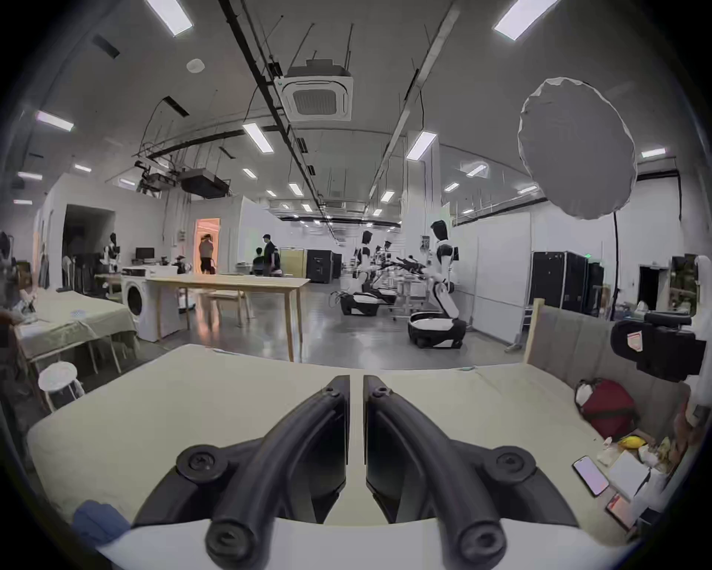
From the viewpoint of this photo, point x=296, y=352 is 2.2 m away.
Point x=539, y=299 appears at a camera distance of 0.9 m.
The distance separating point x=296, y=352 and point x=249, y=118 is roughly 5.6 m.
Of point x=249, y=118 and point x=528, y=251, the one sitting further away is point x=249, y=118.
